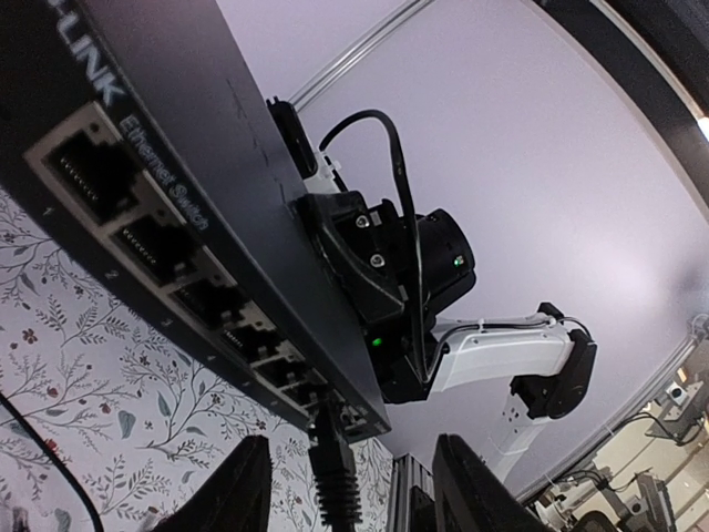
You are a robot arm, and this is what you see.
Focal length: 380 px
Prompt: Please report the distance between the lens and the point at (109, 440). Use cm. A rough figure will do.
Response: 26 centimeters

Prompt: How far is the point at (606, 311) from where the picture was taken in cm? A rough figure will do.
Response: 69 centimeters

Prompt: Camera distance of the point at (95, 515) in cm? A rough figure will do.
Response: 18 centimeters

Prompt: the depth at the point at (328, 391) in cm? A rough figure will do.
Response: 9 centimeters

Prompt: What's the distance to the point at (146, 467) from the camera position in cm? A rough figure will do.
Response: 28 centimeters

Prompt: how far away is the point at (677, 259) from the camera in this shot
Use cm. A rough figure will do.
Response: 66 centimeters

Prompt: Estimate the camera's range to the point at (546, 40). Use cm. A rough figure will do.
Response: 70 centimeters

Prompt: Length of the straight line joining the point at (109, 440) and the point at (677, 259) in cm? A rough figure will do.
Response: 107 centimeters

